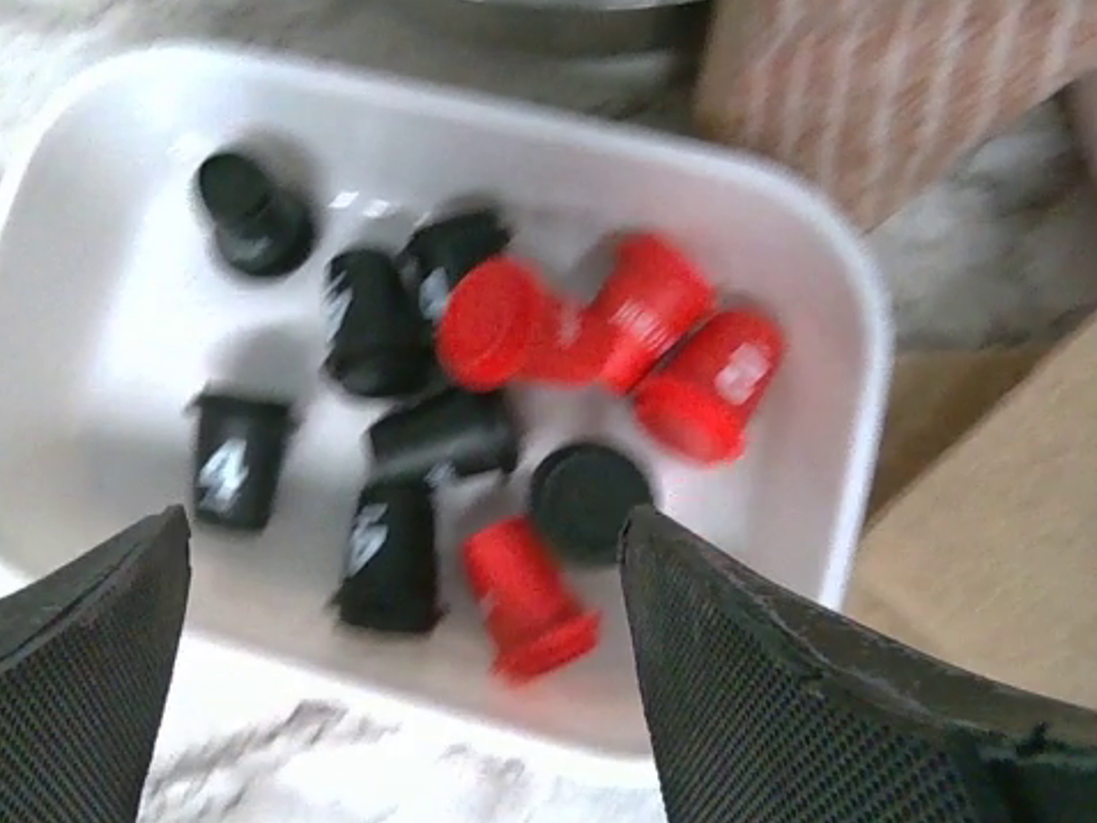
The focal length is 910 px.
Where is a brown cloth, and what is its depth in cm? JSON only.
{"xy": [902, 10], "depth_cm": 23.2}
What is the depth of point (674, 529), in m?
0.130
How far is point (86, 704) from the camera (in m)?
0.102
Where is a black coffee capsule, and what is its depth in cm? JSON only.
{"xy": [392, 571], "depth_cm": 26.2}
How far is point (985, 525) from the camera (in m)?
0.248
